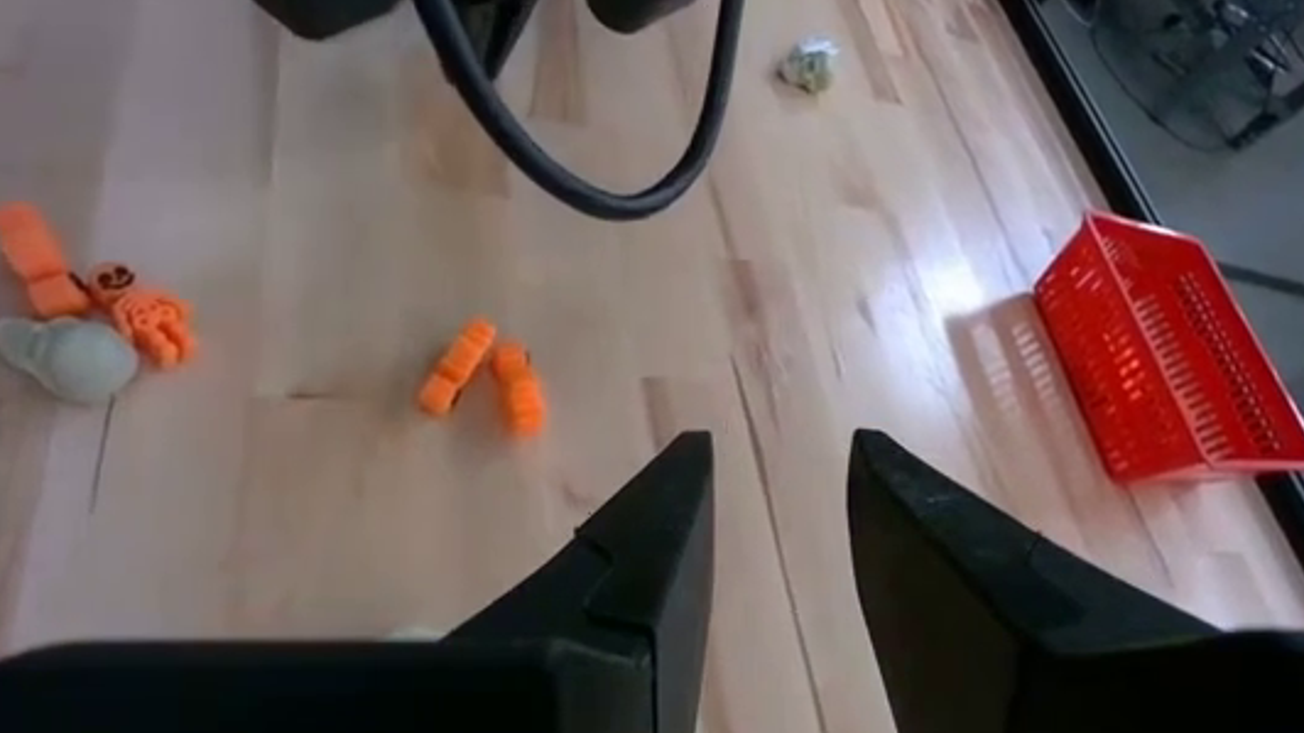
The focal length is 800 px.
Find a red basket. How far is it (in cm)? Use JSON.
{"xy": [1177, 422], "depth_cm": 38.2}
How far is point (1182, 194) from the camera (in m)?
2.78
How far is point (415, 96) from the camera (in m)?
0.33
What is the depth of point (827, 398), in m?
0.35
